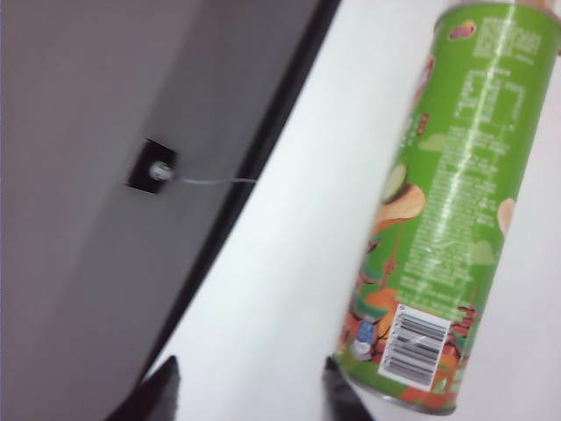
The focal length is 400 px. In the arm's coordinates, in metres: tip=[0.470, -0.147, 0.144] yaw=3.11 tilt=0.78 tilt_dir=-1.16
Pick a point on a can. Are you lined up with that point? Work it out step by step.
Can: at (450, 190)
Going straight down, the gripper lands at: (357, 327)
Offset right in the image ≈ 0.047 m
Offset up in the image ≈ 0.067 m
Image right, in the arm's axes = (cos(yaw), sin(yaw)) = (cos(3.11), sin(3.11)) = (-1.000, 0.032)
Image up, in the arm's axes = (-sin(yaw), cos(yaw)) = (-0.032, -1.000)
Move = offset right × image right + offset up × image up = 0.047 × (-1.000, 0.032) + 0.067 × (-0.032, -1.000) = (-0.049, -0.065) m
Goal = tip + move = (0.470, -0.147) + (-0.049, -0.065) = (0.421, -0.212) m
Distance to move = √((-0.049)² + (-0.065)²) = 0.081 m
Lined up (within 0.02 m)? 0.081 ≥ 0.02, so no
